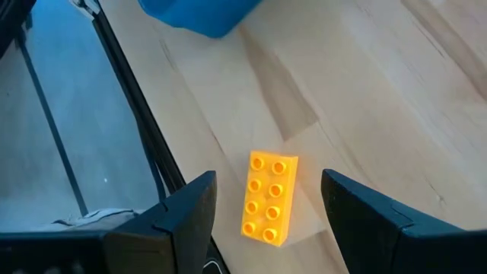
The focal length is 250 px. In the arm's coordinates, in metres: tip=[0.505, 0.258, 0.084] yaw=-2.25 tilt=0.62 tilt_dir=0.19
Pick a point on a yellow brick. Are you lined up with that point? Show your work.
Yellow brick: pixel (272, 167)
Spot straight below the gripper: (315, 164)
Error right in the picture: about -0.023 m
Error up in the picture: about 0.000 m
Picture right, in the arm's axes = (cos(yaw), sin(yaw)) = (cos(-2.25), sin(-2.25)) = (-0.628, -0.778)
Picture up, in the arm's axes = (-sin(yaw), cos(yaw)) = (0.778, -0.628)
Move = error right * picture right + error up * picture up = -0.023 * (-0.628, -0.778) + 0.000 * (0.778, -0.628) = (0.014, 0.018) m
Goal = tip + move = (0.505, 0.258) + (0.014, 0.018) = (0.519, 0.276) m
Length of the move = sqrt(0.014^2 + 0.018^2) = 0.023 m
Lined up (within 0.02 m)? 0.023 >= 0.02, so no
